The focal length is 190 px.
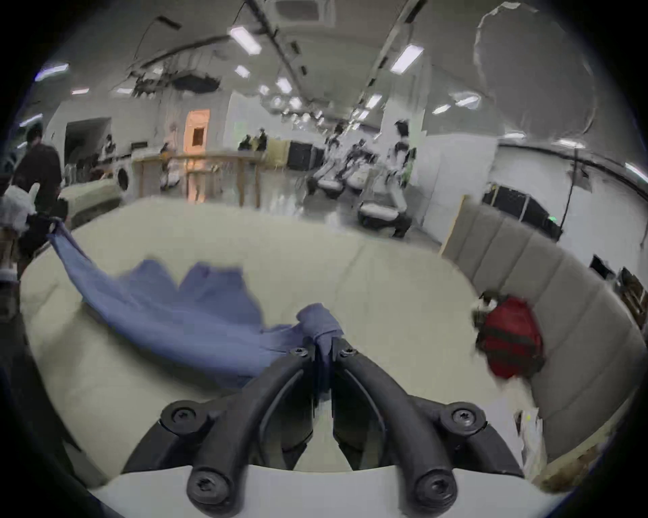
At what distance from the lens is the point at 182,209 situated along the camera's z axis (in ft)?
2.767

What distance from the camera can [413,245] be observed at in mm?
2328

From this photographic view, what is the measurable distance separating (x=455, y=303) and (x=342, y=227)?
1.942 m

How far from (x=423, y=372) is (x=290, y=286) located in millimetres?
378

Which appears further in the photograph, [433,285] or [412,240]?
[412,240]

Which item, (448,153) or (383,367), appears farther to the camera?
(448,153)

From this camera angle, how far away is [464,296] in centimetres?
59.3

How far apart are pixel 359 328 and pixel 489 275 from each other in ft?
1.926

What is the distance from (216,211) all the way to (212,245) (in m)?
0.400

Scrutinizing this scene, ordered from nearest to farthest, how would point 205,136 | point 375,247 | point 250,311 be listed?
point 250,311 → point 375,247 → point 205,136

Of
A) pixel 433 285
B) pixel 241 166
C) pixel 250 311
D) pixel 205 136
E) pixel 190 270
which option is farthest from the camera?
pixel 205 136

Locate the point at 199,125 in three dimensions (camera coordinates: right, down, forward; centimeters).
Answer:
(-461.9, -496.9, 497.9)

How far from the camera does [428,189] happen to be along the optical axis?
2.795 meters

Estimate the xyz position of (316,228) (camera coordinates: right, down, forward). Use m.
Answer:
(-0.037, -0.151, 0.913)

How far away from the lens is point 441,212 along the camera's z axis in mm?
2486

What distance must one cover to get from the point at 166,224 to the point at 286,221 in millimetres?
584

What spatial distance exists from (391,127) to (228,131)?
545.6 cm

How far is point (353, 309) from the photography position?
460 millimetres

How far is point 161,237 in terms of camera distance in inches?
21.97

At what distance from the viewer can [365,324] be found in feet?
1.381

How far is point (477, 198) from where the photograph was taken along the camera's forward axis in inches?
71.63

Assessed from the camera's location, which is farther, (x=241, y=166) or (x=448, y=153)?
(x=448, y=153)

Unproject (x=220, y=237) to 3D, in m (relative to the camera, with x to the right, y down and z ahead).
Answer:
(-0.388, -0.082, 0.651)
